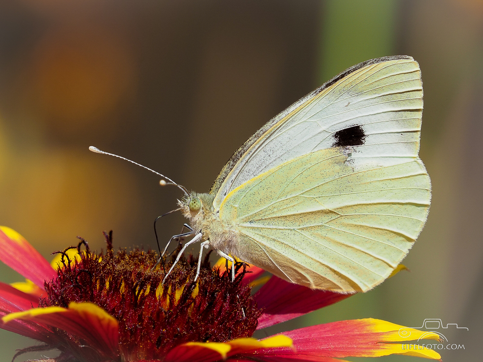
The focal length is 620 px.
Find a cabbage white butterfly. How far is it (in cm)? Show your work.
Pixel: (326, 184)
Opposite edges: (166, 275), (420, 107)
Apparent span = sqrt((420 - 166)^2 + (275 - 107)^2) = 305 px
Real span ≈ 3.8 cm
Depth = focal length * real span / apparent span = 620 * 3.8 / 305 = 7.7 cm
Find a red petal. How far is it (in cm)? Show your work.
Pixel: (78, 324)
Opposite edges: (5, 317), (118, 335)
Apparent span = sqrt((118 - 5)^2 + (335 - 317)^2) = 114 px
Real span ≈ 1.1 cm
Depth = focal length * real span / apparent span = 620 * 1.1 / 114 = 6.0 cm
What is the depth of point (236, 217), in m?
0.08
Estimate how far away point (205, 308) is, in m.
0.07
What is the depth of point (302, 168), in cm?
8.0
